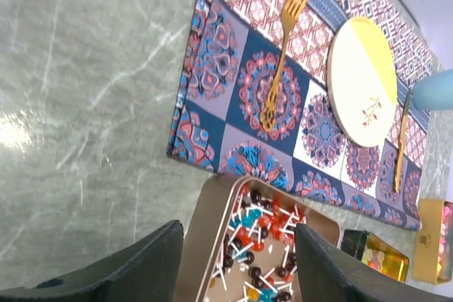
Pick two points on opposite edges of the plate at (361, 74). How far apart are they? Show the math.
Real span ≈ 20.4 cm
Opposite edges: (361, 17), (361, 145)
Span in pixels = 145 − 17 = 128 px
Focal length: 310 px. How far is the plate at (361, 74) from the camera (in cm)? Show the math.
Distance = focal length × real span ÷ span in pixels = 310 × 20.4 ÷ 128 = 49.4 cm
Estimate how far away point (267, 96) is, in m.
0.382
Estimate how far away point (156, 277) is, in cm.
11.2
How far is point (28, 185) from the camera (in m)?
0.232
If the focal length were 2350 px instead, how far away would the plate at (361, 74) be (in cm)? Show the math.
Distance = focal length × real span ÷ span in pixels = 2350 × 20.4 ÷ 128 = 374.5 cm
